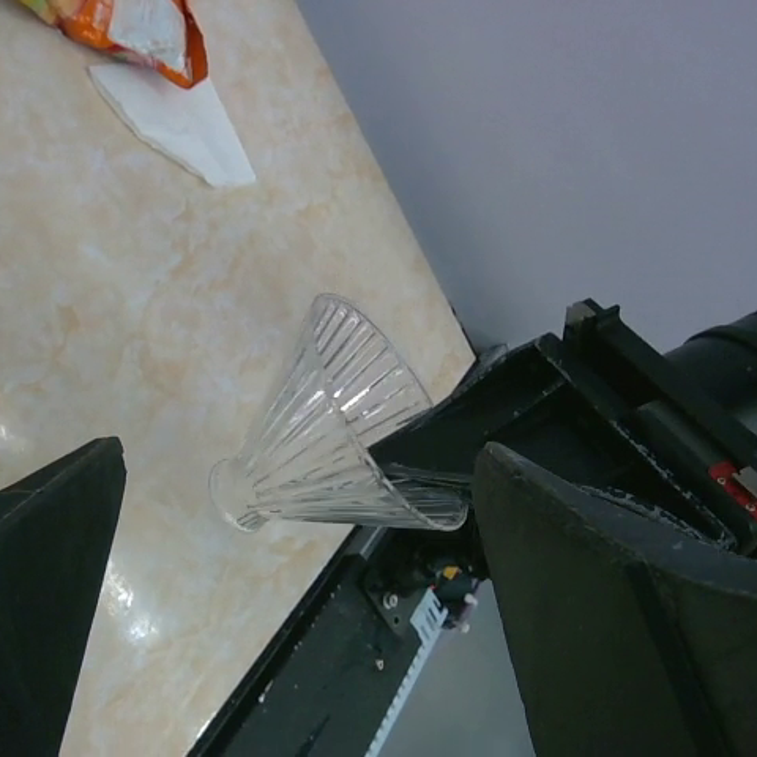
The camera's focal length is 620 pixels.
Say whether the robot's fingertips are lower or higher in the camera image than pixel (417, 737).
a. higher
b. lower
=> a
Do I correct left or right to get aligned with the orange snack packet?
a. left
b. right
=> a
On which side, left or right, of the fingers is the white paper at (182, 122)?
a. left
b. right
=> a
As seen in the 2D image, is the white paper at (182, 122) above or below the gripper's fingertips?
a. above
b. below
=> a
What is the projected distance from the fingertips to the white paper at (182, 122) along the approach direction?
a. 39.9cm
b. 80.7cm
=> a
